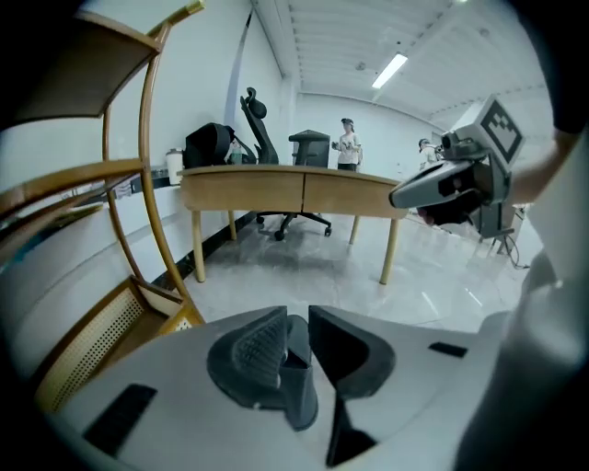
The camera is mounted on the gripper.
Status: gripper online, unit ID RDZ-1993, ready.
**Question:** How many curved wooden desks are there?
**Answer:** One.

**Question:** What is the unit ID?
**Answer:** The unit ID is RDZ-1993.

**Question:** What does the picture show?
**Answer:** A fisheye view of a white room with a curved wooden desk, black office chairs, a wooden-framed piece of furniture on the left, people, and gripper devices in the foreground and at right.

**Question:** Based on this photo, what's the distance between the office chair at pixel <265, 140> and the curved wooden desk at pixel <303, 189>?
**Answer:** 26.5 in

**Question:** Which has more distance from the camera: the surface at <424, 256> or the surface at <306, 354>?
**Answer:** the surface at <424, 256>

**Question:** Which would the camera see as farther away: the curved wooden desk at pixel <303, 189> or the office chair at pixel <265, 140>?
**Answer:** the office chair

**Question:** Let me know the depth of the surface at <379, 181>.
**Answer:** 14.8 in

